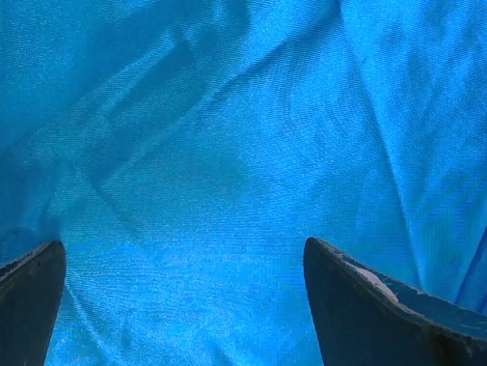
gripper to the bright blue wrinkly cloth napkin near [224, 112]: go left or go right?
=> Right, I think.
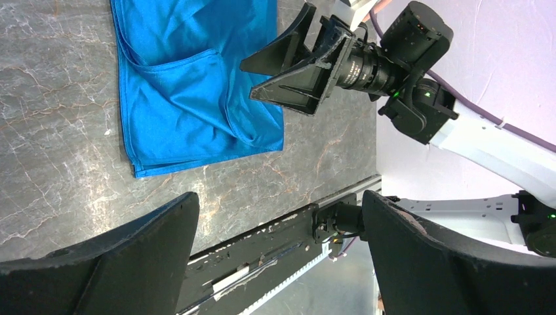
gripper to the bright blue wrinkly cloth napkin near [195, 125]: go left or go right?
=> Left, I think.
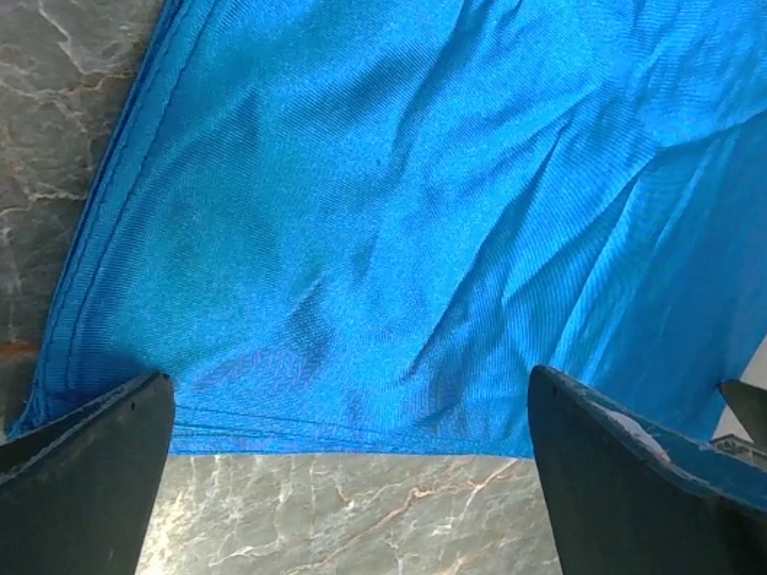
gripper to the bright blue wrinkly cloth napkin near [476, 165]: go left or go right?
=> Right, I think.
